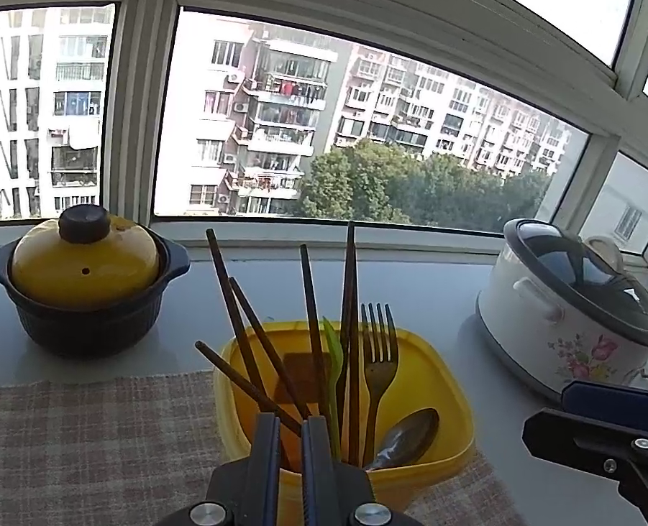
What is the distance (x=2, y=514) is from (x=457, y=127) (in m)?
0.764

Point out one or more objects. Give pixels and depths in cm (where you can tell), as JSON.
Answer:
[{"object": "yellow lid", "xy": [88, 287], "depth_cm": 32.7}, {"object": "brown fork", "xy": [380, 351], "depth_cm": 28.5}, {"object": "floral rice cooker", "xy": [574, 315], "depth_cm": 43.2}, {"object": "green utensil", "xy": [335, 358], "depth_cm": 27.1}, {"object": "yellow plastic container", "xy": [430, 459]}]

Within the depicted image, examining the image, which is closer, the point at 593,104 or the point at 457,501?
the point at 457,501

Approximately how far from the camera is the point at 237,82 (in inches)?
20.18

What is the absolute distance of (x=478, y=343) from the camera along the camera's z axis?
56.3 centimetres

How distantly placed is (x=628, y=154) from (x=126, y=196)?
1094 mm

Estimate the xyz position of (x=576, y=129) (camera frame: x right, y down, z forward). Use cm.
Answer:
(53.1, -29.3, 79.6)

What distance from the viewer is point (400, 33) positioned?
502 mm

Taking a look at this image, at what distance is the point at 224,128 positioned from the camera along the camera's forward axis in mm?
542

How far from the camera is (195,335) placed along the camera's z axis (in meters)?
0.437

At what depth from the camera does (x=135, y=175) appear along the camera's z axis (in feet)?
1.531

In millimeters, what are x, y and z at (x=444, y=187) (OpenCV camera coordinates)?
(211, -134, 754)

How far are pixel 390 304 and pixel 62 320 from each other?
406 mm

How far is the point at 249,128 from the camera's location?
55.7 centimetres

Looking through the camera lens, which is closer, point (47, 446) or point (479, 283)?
point (47, 446)

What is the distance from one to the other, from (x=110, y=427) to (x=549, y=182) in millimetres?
912

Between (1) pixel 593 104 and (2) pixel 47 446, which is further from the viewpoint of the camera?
(1) pixel 593 104

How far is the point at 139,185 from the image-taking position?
0.495 metres
